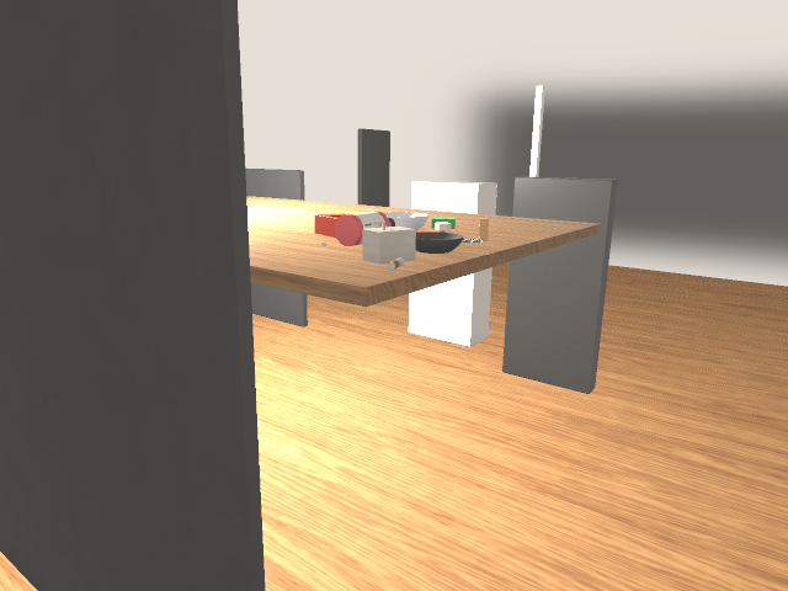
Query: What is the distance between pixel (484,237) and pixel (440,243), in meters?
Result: 0.242 metres
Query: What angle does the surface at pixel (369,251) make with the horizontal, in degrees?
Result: 90°
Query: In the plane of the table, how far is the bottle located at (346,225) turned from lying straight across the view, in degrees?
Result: 56°
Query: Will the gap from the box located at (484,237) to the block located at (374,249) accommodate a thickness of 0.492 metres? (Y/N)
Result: N
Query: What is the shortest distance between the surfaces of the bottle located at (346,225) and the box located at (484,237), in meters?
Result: 0.198 metres
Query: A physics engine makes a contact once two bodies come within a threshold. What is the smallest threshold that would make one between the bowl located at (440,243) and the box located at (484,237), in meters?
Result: 0.132 metres
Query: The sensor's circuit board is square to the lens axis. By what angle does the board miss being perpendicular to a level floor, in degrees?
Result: 14°
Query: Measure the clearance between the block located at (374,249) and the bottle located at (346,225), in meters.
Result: 0.120 metres
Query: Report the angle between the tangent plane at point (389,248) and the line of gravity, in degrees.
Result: 0°
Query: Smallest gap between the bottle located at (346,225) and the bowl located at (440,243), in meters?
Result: 0.081 metres
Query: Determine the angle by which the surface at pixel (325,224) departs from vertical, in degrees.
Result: 1°
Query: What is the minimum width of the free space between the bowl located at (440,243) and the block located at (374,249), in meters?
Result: 0.041 metres
